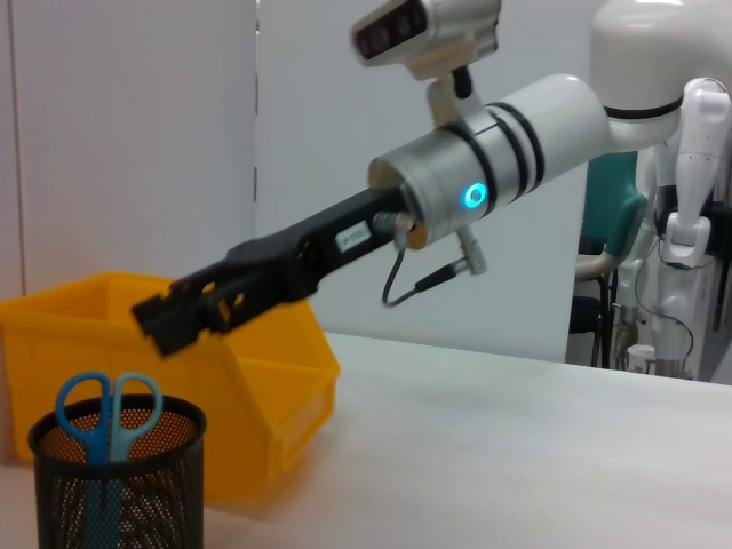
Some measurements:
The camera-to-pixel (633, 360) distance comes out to 82.5 inches.
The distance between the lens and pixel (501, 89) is 31.0 inches.
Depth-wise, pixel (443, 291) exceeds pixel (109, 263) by 9.1 inches.
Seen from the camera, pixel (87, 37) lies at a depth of 21.9 inches.
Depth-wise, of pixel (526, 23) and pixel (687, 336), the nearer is pixel (526, 23).
